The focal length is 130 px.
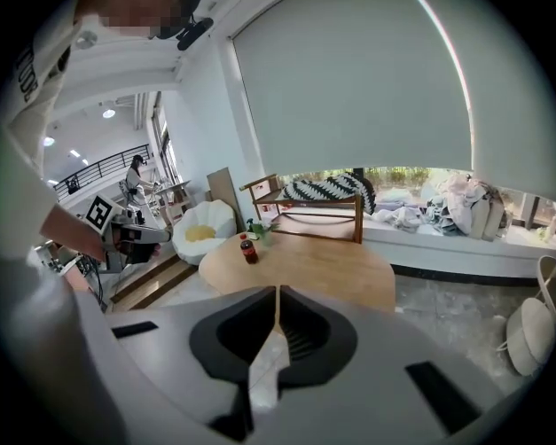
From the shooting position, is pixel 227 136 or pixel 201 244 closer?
pixel 227 136

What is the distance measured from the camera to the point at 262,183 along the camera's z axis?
1400 millimetres

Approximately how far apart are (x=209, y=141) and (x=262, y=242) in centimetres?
150.1

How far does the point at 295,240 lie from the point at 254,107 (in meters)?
1.31

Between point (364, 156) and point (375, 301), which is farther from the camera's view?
point (364, 156)

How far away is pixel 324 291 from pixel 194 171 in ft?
8.35

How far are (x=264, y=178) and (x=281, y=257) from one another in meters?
0.64

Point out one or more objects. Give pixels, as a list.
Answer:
- wooden bench [306,210]

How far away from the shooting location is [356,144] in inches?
30.63

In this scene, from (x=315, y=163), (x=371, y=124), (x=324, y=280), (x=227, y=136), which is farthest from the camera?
(x=227, y=136)

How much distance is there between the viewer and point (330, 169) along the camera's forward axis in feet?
3.21

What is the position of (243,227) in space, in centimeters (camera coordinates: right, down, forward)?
(-46.0, 6.5, 175.5)

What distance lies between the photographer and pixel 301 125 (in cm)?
93.2

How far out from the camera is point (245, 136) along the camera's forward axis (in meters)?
1.18

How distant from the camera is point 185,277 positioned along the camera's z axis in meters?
1.33

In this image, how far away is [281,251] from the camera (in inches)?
27.88

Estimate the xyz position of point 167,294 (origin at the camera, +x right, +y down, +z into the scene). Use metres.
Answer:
(-1.218, 0.794, 1.119)

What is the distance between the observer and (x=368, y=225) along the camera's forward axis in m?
0.82
